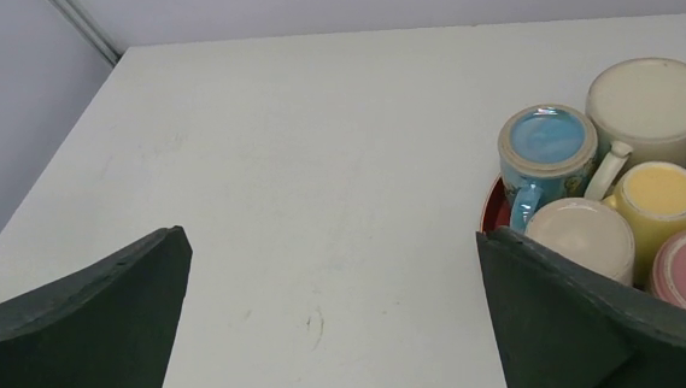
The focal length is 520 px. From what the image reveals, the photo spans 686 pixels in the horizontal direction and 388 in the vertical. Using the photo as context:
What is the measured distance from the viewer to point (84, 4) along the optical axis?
3.148 feet

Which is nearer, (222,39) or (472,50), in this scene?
(472,50)

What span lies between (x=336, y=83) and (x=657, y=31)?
419 mm

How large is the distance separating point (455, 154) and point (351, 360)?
0.879ft

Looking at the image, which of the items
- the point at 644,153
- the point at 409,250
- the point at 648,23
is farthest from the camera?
the point at 648,23

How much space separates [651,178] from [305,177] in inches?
15.80

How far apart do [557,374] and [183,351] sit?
0.573 m

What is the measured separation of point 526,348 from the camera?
0.115 metres

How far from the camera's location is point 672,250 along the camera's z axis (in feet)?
1.227

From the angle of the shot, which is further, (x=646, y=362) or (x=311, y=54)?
(x=311, y=54)

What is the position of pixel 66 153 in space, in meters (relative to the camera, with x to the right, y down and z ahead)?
(-0.485, -0.071, 0.903)

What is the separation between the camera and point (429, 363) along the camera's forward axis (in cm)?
50.8

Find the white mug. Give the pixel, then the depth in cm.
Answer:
(581, 236), 38.0 cm

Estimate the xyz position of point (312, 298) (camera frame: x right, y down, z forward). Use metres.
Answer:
(-0.034, 0.116, 0.587)

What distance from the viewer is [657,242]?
1.363 feet

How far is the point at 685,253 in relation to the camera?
372mm

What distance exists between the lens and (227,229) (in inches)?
26.96

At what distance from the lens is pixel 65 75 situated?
0.985 metres
